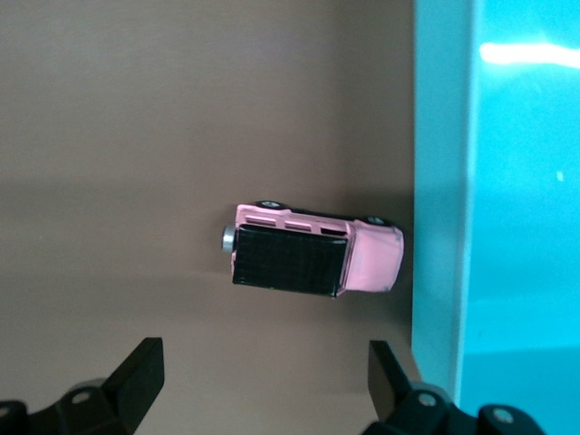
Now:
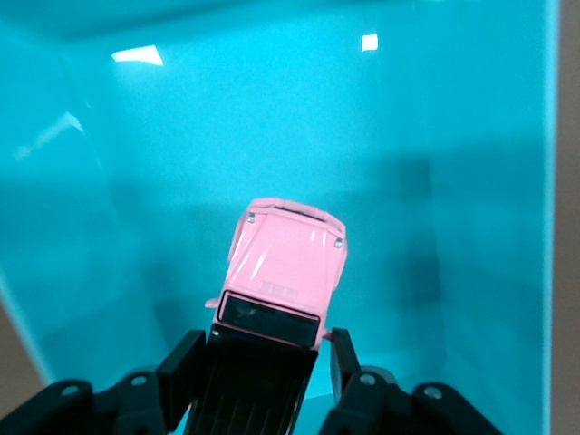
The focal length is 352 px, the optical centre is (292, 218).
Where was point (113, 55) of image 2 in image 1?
out of view
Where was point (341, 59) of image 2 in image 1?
out of view
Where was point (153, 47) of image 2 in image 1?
out of view
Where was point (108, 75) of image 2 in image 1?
out of view
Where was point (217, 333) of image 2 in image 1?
moved
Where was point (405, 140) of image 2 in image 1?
out of view
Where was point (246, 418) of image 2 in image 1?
out of view
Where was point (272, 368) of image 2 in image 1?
out of view
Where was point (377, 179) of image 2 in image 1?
out of view
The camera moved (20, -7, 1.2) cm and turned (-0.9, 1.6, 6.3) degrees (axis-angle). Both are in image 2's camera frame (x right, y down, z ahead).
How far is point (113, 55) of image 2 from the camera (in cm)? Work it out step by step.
Match in image 1: out of view, so can't triangulate
Estimated depth ~ 21.7 cm
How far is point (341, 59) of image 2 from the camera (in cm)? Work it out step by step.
Match in image 1: out of view, so can't triangulate
Estimated depth ~ 22.6 cm
